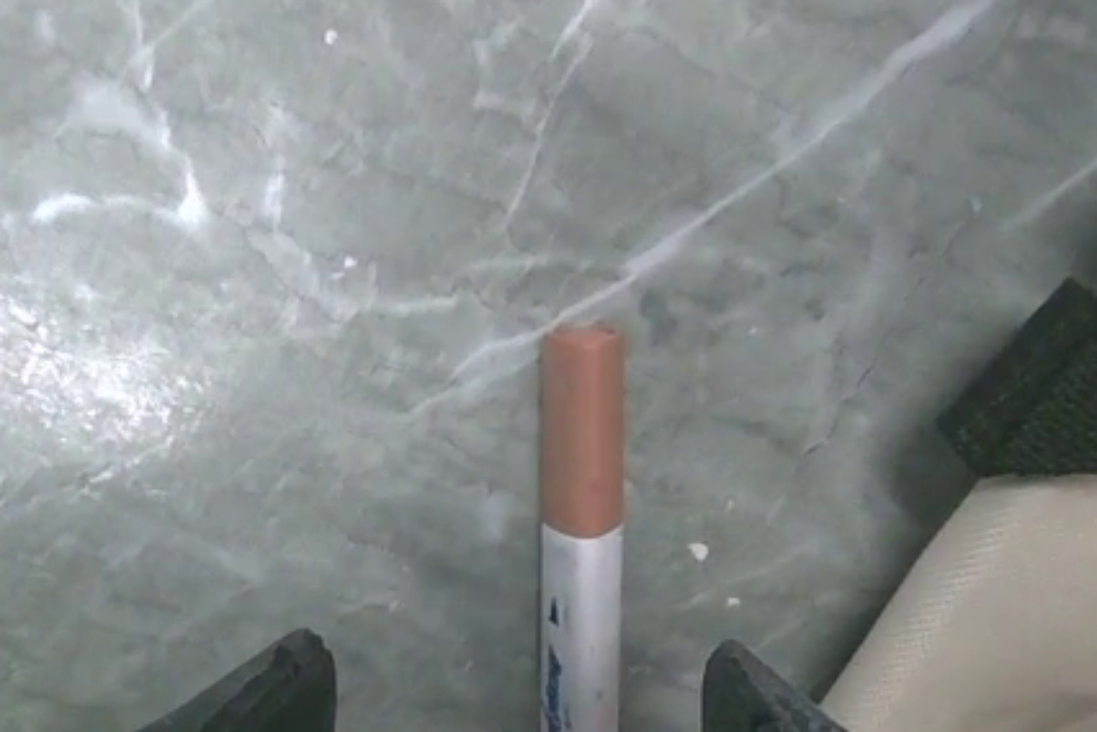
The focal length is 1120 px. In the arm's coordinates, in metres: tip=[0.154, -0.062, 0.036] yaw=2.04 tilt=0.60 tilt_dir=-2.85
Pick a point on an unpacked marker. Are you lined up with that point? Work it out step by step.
Unpacked marker: pixel (583, 676)
Going straight down, the gripper lands at: (500, 573)
Gap right in the image ≈ 0.012 m
Gap up in the image ≈ -0.015 m
Image right, in the arm's axes = (cos(yaw), sin(yaw)) = (cos(2.04), sin(2.04)) = (-0.452, 0.892)
Image up, in the arm's axes = (-sin(yaw), cos(yaw)) = (-0.892, -0.452)
Move = gap right × image right + gap up × image up = 0.012 × (-0.452, 0.892) + (-0.015) × (-0.892, -0.452) = (0.008, 0.017) m
New position = tip + move = (0.154, -0.062) + (0.008, 0.017) = (0.162, -0.045) m
Length of the move = √(0.008² + 0.017²) = 0.019 m
Lined up (within 0.02 m)? 0.019 < 0.02, so yes
